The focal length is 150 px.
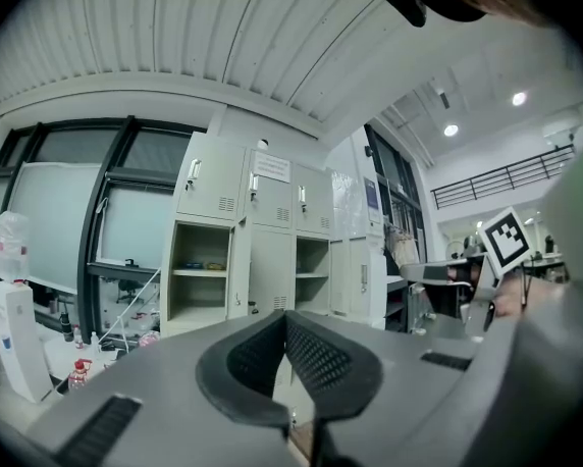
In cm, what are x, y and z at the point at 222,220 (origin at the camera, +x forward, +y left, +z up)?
(65.8, 30.8, 5.8)

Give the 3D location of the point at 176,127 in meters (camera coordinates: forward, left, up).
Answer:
(1.291, 1.267, 1.194)

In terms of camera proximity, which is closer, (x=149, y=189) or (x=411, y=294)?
(x=149, y=189)

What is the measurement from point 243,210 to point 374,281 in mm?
1028

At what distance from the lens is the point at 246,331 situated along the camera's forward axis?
7.1 centimetres

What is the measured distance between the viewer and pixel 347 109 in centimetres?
137.6

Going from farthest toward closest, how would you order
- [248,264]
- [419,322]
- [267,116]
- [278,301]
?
1. [419,322]
2. [267,116]
3. [278,301]
4. [248,264]

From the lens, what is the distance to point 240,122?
4.336 feet

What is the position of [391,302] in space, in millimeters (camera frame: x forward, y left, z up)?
(1651, -1245, -843)

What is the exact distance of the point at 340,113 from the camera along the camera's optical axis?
57.59 inches

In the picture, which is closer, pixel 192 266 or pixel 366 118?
pixel 192 266

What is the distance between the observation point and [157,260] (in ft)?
3.490

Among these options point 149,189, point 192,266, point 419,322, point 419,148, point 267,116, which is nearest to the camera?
point 192,266

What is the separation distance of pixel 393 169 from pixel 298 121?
12.109ft

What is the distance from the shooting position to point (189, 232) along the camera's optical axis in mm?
888

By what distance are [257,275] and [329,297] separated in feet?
1.572

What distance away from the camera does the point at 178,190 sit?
0.580 metres

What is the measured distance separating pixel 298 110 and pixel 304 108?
0.077 metres

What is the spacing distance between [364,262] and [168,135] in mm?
2261

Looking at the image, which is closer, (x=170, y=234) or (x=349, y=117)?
(x=170, y=234)

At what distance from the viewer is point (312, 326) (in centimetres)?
8.3

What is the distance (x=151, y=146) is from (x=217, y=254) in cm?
153.8

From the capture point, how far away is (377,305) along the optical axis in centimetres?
104.3
